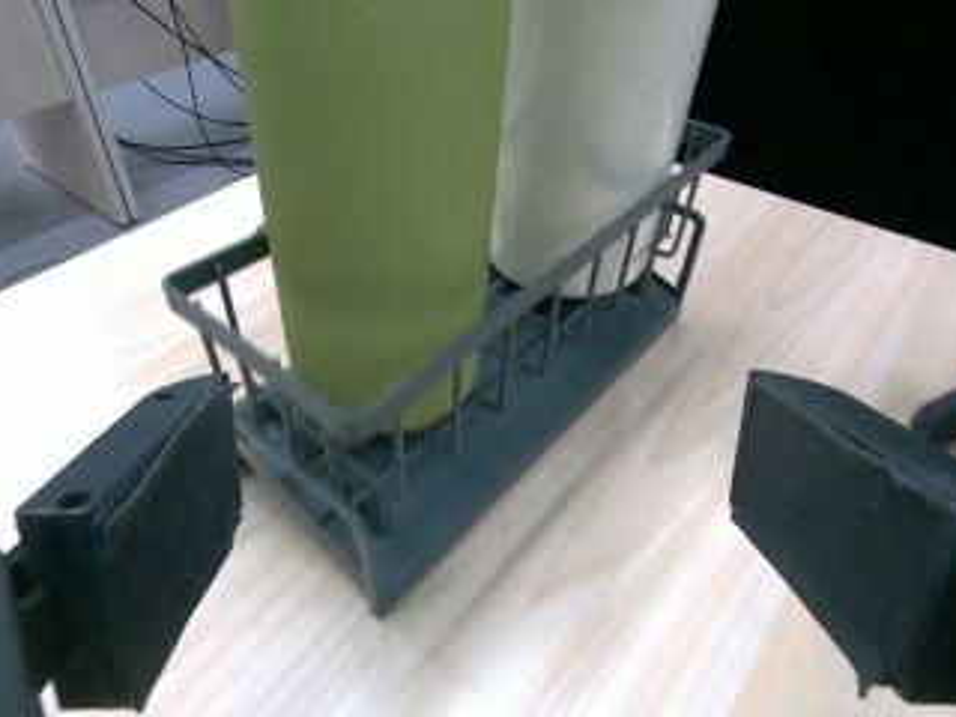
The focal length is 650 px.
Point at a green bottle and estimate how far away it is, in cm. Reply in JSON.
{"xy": [371, 73], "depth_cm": 14.5}
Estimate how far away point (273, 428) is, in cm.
25.3
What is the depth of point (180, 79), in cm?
236.0
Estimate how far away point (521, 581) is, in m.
0.245
